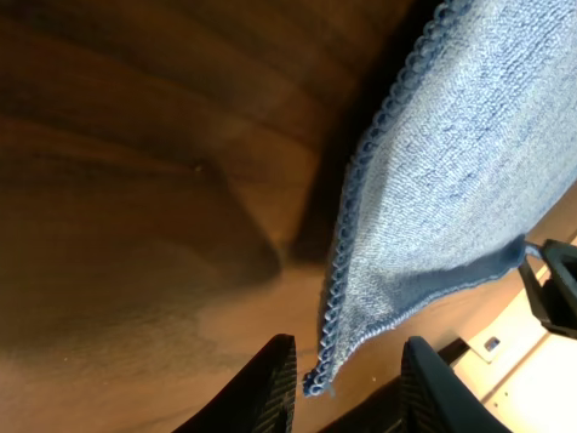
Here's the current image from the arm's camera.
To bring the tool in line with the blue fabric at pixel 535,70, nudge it right.
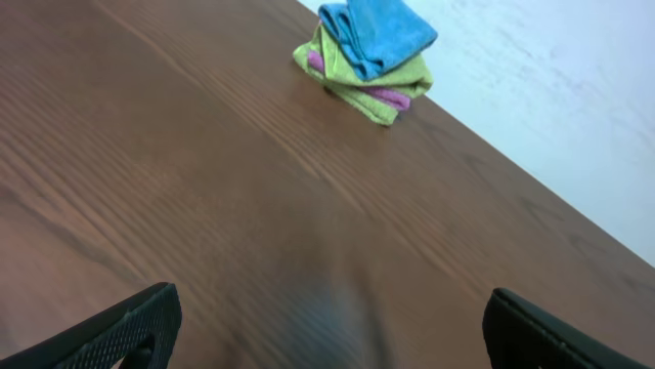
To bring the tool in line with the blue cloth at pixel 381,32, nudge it right.
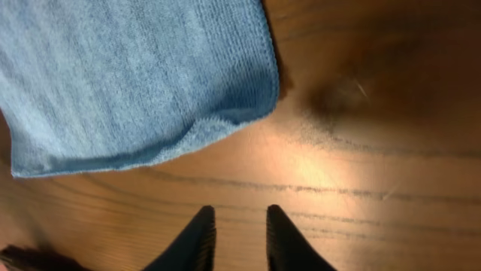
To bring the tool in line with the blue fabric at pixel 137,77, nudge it left.
